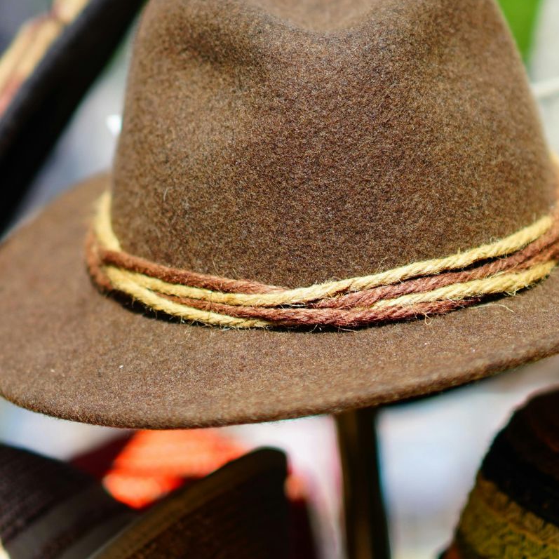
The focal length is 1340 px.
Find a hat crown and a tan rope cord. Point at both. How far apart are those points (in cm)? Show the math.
Hat crown: at (324, 111), depth ≈ 49.0 cm
Tan rope cord: at (341, 294), depth ≈ 49.0 cm
Difference in the image plane ≈ 6.8 cm
Depth difference = 49.0 − 49.0 = 0.0 cm
Distance = √(difference in the image plane² + depth difference²) = √(6.8² + 0.0²) = 6.8 cm
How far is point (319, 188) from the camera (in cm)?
49.3
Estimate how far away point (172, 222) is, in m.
0.519
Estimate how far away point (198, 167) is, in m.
0.509
